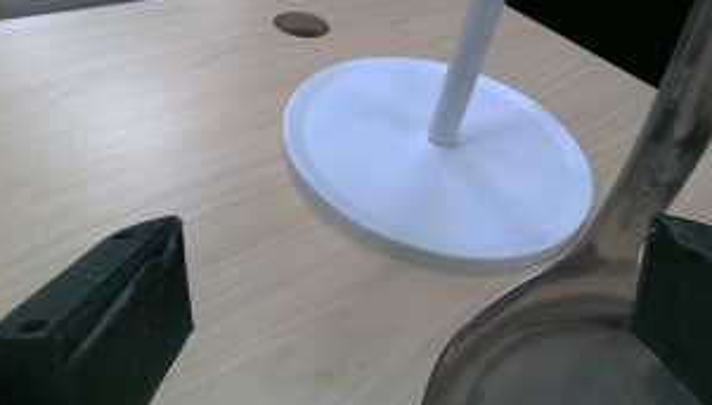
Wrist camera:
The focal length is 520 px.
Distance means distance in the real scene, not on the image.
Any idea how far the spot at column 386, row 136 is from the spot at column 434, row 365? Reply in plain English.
About 15.7 cm apart.
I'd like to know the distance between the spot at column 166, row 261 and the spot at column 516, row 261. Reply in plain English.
That's roughly 22.8 cm.
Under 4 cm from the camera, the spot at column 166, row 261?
no
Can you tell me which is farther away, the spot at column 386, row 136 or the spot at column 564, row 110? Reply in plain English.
The spot at column 564, row 110, it's more distant.
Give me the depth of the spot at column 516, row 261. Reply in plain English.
It's roughly 28.0 cm from the lens.
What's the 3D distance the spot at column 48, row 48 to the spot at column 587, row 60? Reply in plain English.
About 46.7 cm, straight-line.
